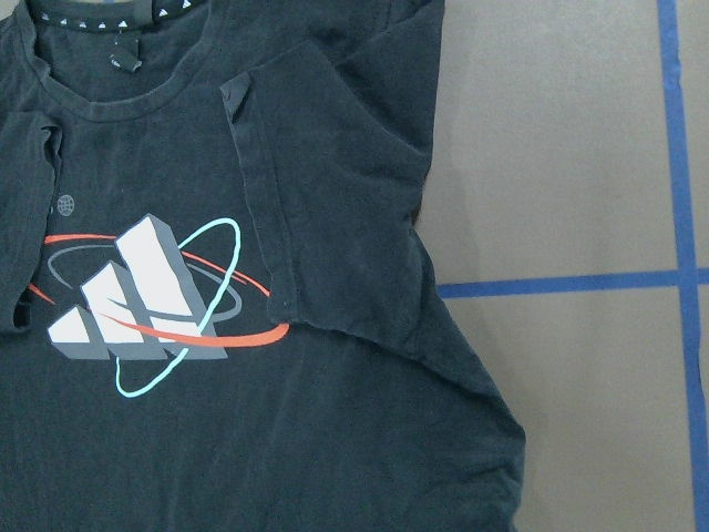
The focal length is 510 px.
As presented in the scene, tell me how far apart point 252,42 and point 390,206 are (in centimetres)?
17.2

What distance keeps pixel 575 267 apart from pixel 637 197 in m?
0.055

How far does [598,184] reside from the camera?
1.036ft

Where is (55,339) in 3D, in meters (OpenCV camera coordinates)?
(-0.247, 0.062, 0.422)

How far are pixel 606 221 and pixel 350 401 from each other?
0.202 meters

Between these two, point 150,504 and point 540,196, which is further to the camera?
point 150,504

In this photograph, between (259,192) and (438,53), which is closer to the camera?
(438,53)

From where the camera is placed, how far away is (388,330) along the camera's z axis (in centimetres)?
33.0

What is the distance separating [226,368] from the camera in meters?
0.380

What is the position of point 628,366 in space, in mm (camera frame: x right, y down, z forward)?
(165, 61, 309)

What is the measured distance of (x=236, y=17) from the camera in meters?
0.381

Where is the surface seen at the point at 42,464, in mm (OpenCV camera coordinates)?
(-260, 166, 423)

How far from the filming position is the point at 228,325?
1.248ft

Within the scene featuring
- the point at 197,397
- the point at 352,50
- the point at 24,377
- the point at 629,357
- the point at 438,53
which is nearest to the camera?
the point at 629,357

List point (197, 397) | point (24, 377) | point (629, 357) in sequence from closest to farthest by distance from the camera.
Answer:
point (629, 357), point (197, 397), point (24, 377)

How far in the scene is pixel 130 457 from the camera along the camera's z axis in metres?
0.400

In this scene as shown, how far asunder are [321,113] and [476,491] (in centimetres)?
26.7

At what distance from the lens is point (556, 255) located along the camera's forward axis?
1.052ft

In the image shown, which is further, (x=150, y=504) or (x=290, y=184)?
(x=150, y=504)

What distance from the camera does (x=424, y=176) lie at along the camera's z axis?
1.120ft

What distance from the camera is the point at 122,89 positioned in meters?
0.409

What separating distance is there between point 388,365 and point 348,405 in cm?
4.1

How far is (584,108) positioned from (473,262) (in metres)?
0.117
